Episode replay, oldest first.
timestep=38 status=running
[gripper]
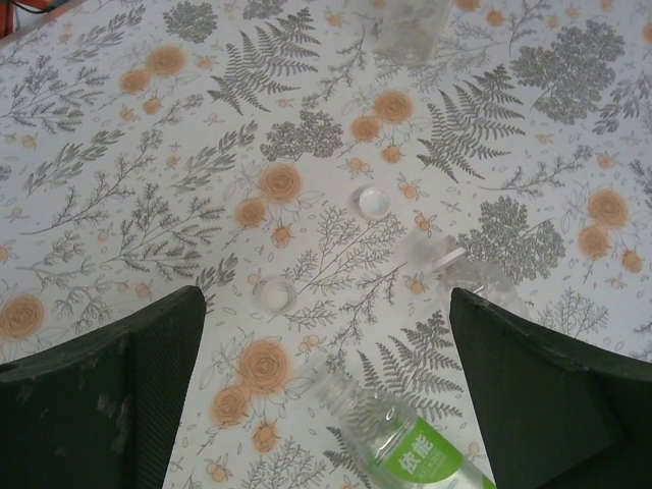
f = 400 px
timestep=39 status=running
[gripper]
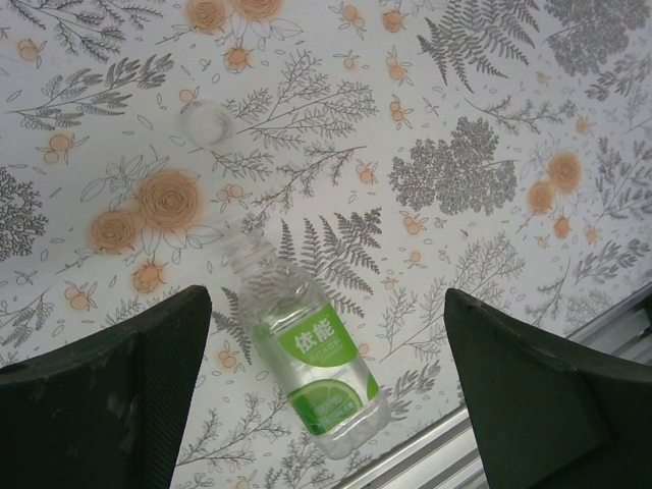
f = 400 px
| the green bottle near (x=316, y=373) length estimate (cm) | 17.1 |
